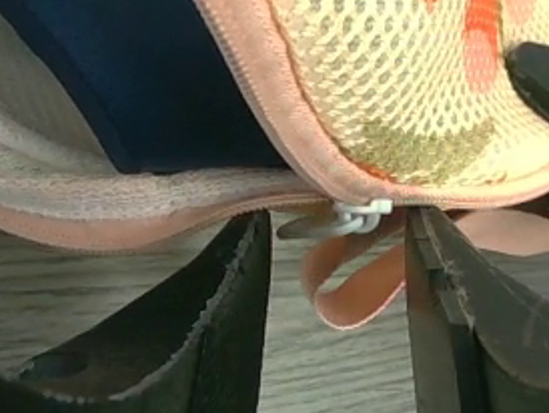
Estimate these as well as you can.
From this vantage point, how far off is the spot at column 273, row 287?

207 mm

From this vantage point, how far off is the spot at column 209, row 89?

128 mm

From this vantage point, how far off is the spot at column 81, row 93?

129 mm

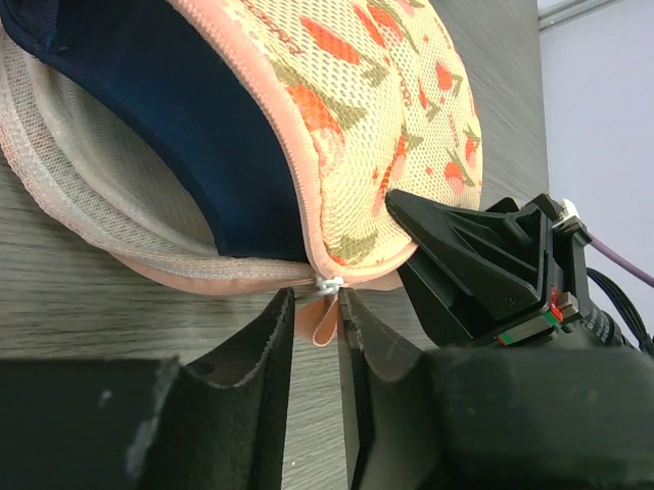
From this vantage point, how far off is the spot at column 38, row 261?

131 mm

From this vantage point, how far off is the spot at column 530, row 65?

615 mm

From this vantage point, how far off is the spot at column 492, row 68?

476 mm

